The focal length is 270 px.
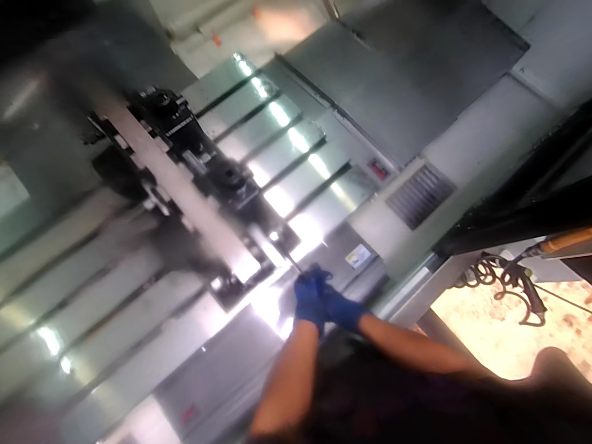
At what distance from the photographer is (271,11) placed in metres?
1.632

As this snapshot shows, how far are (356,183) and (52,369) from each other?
2.744 feet

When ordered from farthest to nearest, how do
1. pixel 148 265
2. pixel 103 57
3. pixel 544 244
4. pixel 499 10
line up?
pixel 103 57 > pixel 499 10 > pixel 148 265 > pixel 544 244

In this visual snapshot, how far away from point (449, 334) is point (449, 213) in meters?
0.663

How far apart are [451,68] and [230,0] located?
1248 mm

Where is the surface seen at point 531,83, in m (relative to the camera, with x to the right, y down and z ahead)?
(1.073, -0.629, 1.231)

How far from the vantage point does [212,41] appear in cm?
157.1

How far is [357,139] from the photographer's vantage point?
841 mm

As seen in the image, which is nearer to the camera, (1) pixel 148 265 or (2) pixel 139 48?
(1) pixel 148 265

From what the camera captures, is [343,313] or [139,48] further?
[139,48]

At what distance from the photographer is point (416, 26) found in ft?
3.507

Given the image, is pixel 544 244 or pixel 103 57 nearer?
pixel 544 244

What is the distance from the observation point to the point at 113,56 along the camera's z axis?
1355 mm

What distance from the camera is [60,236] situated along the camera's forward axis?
2.271 feet

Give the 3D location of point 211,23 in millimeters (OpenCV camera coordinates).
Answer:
(-479, -1126, 1530)

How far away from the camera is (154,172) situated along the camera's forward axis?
0.479 metres

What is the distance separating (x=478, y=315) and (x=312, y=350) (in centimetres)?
148.8

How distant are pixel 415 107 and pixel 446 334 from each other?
1202 mm

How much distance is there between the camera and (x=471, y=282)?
84.5cm

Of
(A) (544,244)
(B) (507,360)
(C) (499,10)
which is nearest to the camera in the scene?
(A) (544,244)

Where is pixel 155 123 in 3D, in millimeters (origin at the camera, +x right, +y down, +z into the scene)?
(-260, -182, 499)

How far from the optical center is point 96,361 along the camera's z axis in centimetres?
63.1

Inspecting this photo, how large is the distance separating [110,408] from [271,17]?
1.986 meters
